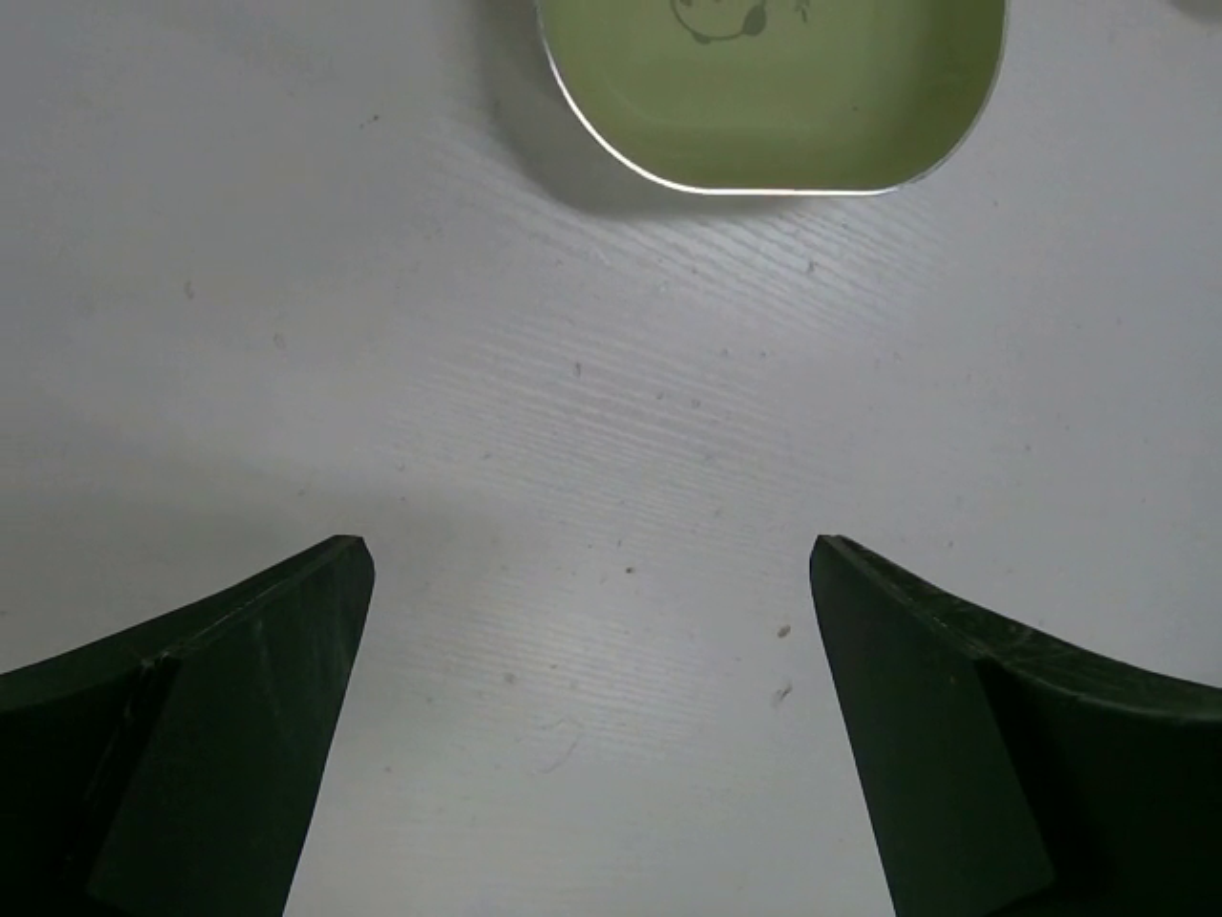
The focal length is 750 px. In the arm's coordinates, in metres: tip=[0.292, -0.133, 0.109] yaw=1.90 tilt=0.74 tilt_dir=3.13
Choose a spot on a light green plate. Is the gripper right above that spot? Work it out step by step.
Light green plate: at (718, 96)
Going straight down, the gripper lands at: (511, 464)
Gap right in the image ≈ 0.068 m
Gap up in the image ≈ 0.113 m
Image right, in the arm's axes = (cos(yaw), sin(yaw)) = (cos(1.90), sin(1.90)) = (-0.323, 0.946)
Image up, in the arm's axes = (-sin(yaw), cos(yaw)) = (-0.946, -0.323)
Move = gap right * image right + gap up * image up = 0.068 * (-0.323, 0.946) + 0.113 * (-0.946, -0.323) = (-0.129, 0.028) m
Target = tip + move = (0.292, -0.133) + (-0.129, 0.028) = (0.163, -0.105) m
Length of the move = sqrt((-0.129)^2 + 0.028^2) = 0.132 m
Lined up (within 0.02 m)? 0.132 >= 0.02, so no
